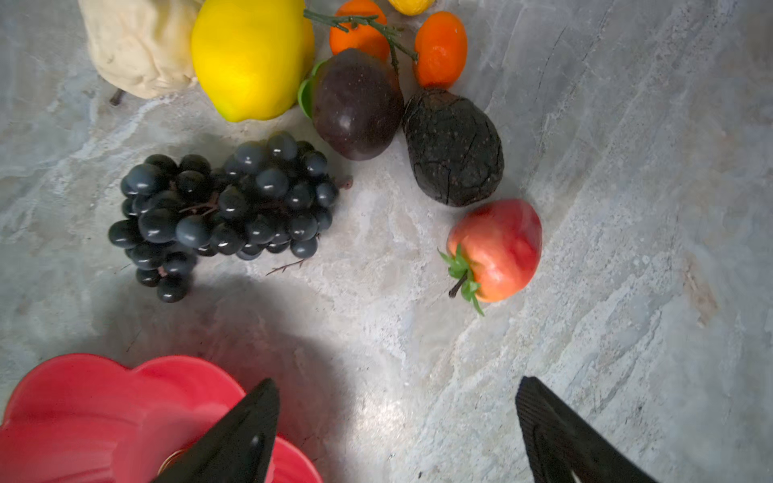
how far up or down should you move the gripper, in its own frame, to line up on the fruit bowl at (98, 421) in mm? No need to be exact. Just 121 mm down.
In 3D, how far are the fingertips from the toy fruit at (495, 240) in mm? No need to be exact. Distance is 107 mm.
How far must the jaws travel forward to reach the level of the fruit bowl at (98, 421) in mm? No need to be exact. Around 63 mm to go.
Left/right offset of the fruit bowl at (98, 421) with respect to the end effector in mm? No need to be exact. Estimate: 227 mm to the left.
